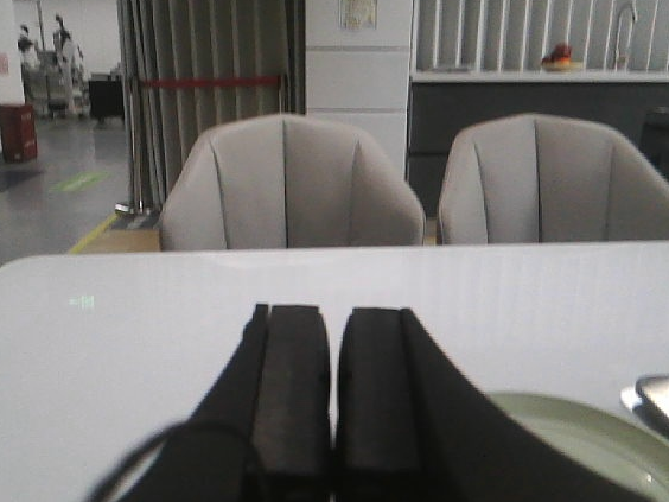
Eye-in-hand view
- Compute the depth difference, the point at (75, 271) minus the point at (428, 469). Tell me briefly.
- By about 28.0 inches.
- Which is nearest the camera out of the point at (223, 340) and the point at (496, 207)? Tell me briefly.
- Going with the point at (223, 340).
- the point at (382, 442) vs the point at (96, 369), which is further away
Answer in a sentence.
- The point at (96, 369) is further.
